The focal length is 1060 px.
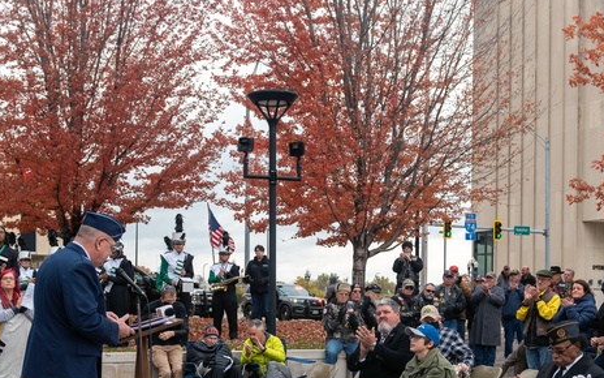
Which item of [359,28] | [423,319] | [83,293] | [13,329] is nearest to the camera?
[83,293]

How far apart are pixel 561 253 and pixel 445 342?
44.2 m

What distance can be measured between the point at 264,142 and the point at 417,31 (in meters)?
4.15

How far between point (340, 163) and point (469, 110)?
3.61m

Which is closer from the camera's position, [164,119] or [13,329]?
[13,329]

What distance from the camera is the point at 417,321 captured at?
618 inches

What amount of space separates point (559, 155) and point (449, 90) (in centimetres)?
3507

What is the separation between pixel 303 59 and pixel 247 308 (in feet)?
36.8

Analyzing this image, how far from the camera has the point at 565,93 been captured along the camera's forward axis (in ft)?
178

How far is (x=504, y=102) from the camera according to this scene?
23.2 metres

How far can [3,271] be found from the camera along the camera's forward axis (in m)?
14.2

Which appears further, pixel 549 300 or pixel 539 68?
pixel 539 68

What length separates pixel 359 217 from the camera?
21.1m

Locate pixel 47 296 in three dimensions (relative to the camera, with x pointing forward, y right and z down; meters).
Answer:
(6.74, -1.61, 0.68)

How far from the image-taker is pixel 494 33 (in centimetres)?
2563

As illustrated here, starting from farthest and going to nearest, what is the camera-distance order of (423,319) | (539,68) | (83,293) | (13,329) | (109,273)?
1. (539,68)
2. (109,273)
3. (13,329)
4. (423,319)
5. (83,293)

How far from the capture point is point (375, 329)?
14.9m

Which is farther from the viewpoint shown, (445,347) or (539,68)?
(539,68)

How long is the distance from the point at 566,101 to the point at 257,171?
34.2 meters

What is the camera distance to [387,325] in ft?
35.2

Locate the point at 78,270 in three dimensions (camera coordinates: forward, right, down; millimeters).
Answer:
(6680, -1401, 511)

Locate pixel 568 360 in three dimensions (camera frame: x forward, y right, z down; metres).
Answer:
(8.43, 2.12, 1.37)

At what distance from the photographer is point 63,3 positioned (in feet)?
68.1
